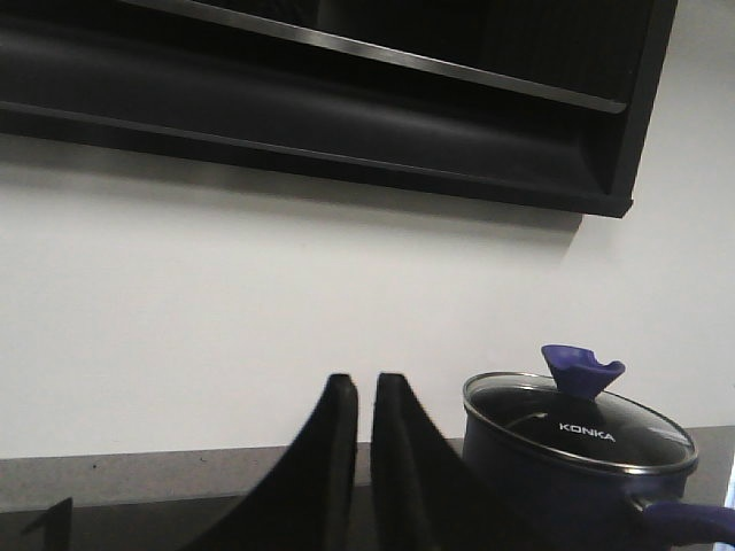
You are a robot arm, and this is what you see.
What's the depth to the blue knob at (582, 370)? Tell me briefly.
From the viewpoint of this photo, the blue knob at (582, 370) is 15.9 in away.
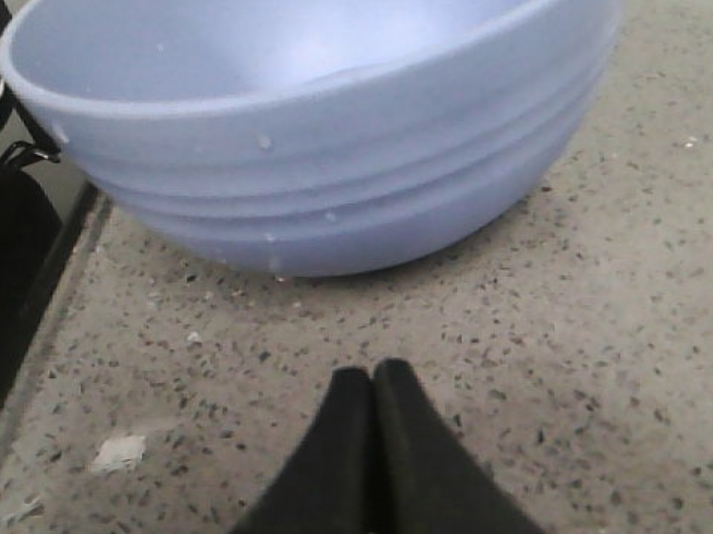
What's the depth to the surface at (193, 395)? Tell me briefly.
From the viewpoint of this photo, the surface at (193, 395) is 6.9 in away.
